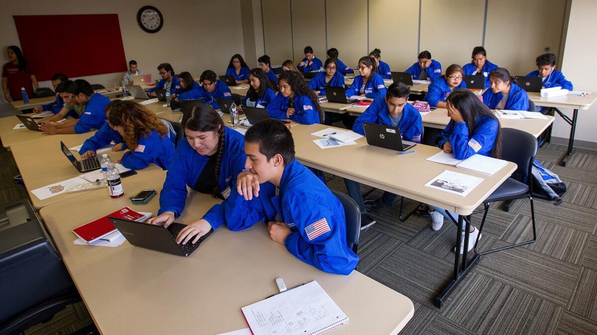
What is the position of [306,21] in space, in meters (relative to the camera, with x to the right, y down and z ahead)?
(0.22, -3.87, 9.10)

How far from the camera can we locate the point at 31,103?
6074 millimetres

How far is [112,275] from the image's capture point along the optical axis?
1.39 m

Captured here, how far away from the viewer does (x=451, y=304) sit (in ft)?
6.93

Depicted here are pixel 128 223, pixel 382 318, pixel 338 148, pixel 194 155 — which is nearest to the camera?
pixel 382 318

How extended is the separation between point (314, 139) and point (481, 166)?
136 cm

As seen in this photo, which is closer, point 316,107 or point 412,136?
point 412,136

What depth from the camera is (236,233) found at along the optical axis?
63.9 inches

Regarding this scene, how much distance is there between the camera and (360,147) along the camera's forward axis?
273 centimetres

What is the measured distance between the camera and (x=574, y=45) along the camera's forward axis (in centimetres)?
434

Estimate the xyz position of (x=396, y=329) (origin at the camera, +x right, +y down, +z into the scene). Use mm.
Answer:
(296, 491, 1042)

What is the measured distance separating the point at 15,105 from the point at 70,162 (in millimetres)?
4612

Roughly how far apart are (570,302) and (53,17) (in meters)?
9.97

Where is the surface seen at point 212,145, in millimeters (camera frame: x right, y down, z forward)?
(-493, -124, 1970)

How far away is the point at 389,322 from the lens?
41.8 inches

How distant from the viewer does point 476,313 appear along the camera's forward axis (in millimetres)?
2039

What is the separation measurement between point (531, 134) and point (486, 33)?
14.3ft

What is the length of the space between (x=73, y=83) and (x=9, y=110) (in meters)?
4.87

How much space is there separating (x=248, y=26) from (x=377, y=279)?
9.95m

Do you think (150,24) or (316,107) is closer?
(316,107)

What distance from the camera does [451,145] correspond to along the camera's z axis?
233 cm

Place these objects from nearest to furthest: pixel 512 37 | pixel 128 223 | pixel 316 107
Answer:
1. pixel 128 223
2. pixel 316 107
3. pixel 512 37
